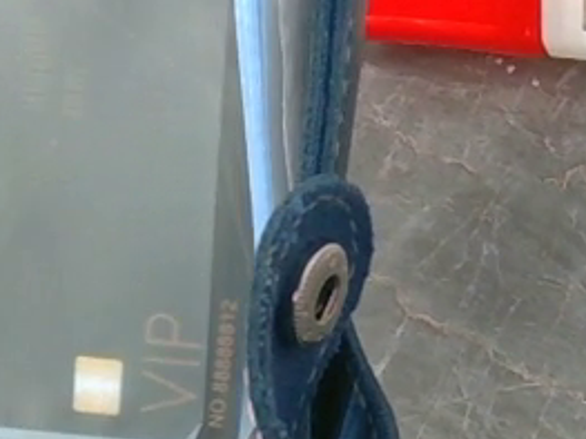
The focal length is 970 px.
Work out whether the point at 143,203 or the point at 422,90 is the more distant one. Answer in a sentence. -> In this photo, of the point at 143,203 and the point at 422,90, the more distant one is the point at 422,90.
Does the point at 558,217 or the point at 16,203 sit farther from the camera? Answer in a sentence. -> Between the point at 16,203 and the point at 558,217, the one that lies farther from the camera is the point at 558,217.
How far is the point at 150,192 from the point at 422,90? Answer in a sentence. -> Taking depth into account, the point at 150,192 and the point at 422,90 are 242 millimeters apart.
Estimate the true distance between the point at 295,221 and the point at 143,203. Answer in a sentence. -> The estimated distance from the point at 143,203 to the point at 295,221 is 77 millimeters.
